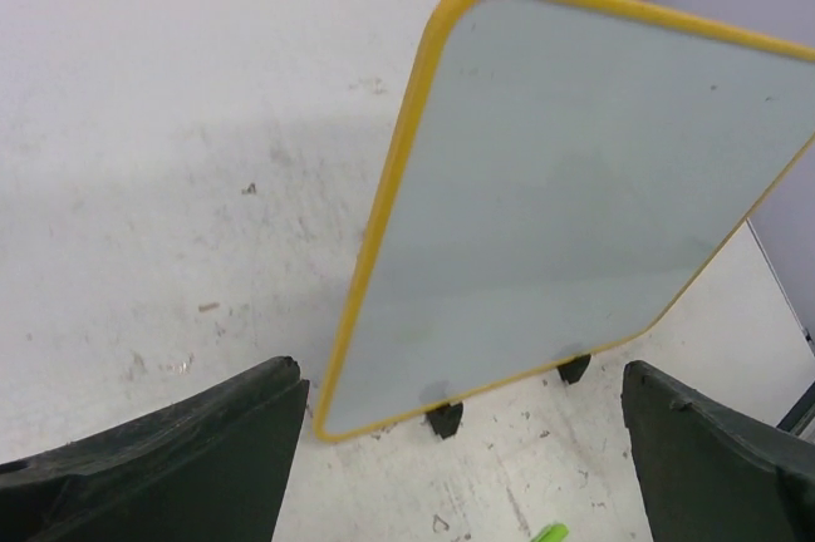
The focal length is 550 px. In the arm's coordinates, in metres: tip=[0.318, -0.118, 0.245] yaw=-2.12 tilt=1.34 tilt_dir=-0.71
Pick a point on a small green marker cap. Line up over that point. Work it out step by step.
Small green marker cap: pixel (553, 533)
Going straight down, the gripper lands at: (256, 459)
Error right in the image ~ 0.233 m
Error up in the image ~ -0.039 m
Image right, in the arm's axes = (cos(yaw), sin(yaw)) = (cos(-2.12), sin(-2.12)) = (-0.522, -0.853)
Image up, in the arm's axes = (-sin(yaw), cos(yaw)) = (0.853, -0.522)
Move = error right * image right + error up * image up = 0.233 * (-0.522, -0.853) + (-0.039) * (0.853, -0.522) = (-0.155, -0.178) m
Target = tip + move = (0.318, -0.118) + (-0.155, -0.178) = (0.163, -0.296) m
Length of the move = sqrt((-0.155)**2 + (-0.178)**2) = 0.236 m
Lined up before the move (within 0.02 m)? 0.236 >= 0.02, so no
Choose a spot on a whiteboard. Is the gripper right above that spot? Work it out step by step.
Whiteboard: pixel (608, 122)
Going straight down, the gripper lands at: (256, 459)
Error right in the image ~ 0.089 m
Error up in the image ~ 0.141 m
Image right, in the arm's axes = (cos(yaw), sin(yaw)) = (cos(-2.12), sin(-2.12)) = (-0.522, -0.853)
Image up, in the arm's axes = (-sin(yaw), cos(yaw)) = (0.853, -0.522)
Move = error right * image right + error up * image up = 0.089 * (-0.522, -0.853) + 0.141 * (0.853, -0.522) = (0.074, -0.150) m
Target = tip + move = (0.318, -0.118) + (0.074, -0.150) = (0.392, -0.268) m
Length of the move = sqrt(0.074**2 + (-0.150)**2) = 0.167 m
Lined up (within 0.02 m)? 0.167 >= 0.02, so no
